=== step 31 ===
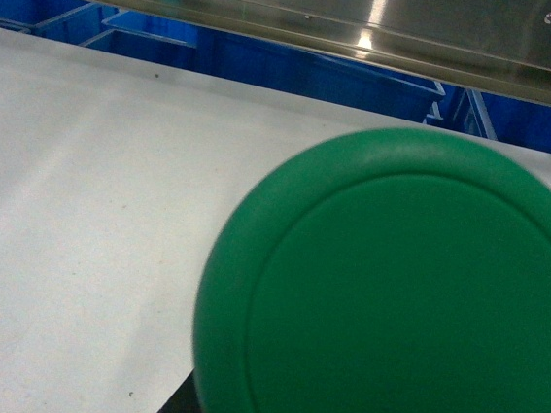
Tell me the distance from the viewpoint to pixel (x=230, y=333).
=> 6 cm.
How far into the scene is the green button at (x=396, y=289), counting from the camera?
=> 6 cm.
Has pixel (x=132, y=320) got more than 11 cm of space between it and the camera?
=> Yep.
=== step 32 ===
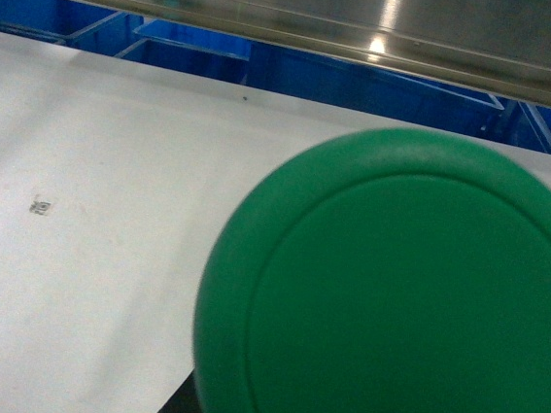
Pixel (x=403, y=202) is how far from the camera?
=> 6 cm.
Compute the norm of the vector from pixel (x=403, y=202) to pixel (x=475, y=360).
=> 3 cm.
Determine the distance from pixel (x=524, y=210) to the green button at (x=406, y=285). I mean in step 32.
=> 2 cm.
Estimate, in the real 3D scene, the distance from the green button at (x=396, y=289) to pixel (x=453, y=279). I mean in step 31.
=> 1 cm.
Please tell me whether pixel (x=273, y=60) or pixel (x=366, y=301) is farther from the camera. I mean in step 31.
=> Pixel (x=273, y=60).
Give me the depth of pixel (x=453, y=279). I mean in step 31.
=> 6 cm.
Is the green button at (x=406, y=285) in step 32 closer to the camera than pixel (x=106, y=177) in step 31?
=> Yep.
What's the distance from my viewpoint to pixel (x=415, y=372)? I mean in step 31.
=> 6 cm.
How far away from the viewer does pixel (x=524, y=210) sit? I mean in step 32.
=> 6 cm.
